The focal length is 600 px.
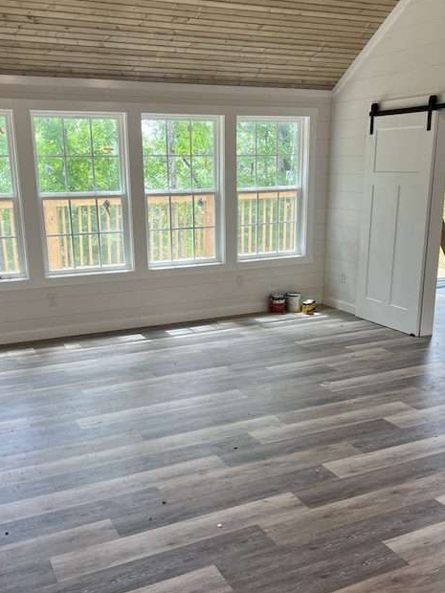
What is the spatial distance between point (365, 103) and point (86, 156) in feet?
9.14

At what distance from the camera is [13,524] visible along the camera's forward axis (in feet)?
9.00

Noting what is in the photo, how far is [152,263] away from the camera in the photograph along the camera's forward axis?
20.3 ft

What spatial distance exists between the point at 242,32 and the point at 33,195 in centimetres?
235

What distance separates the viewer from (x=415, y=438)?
3565 millimetres

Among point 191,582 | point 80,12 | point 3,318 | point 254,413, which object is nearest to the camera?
point 191,582

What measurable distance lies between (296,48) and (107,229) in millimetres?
2465

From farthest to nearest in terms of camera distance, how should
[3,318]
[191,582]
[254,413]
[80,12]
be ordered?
[3,318]
[80,12]
[254,413]
[191,582]

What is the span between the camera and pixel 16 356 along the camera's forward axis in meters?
5.22

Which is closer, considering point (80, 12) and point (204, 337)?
point (80, 12)

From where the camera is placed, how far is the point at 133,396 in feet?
14.0

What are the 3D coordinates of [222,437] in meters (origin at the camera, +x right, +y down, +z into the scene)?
(0.00, 0.86, 3.62)

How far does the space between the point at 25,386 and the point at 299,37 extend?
391 centimetres

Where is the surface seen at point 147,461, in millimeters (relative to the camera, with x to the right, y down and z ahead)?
(-420, 928, 3331)

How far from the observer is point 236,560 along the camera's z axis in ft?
8.10

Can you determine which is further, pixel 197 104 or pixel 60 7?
pixel 197 104

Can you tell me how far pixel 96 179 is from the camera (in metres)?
5.80

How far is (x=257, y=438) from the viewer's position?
3607 millimetres

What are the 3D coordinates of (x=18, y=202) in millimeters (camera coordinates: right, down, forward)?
(-1844, -848, 5490)

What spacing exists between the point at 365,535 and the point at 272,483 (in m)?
0.60

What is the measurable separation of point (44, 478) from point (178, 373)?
174 cm

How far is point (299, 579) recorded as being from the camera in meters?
2.35

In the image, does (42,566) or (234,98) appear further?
(234,98)
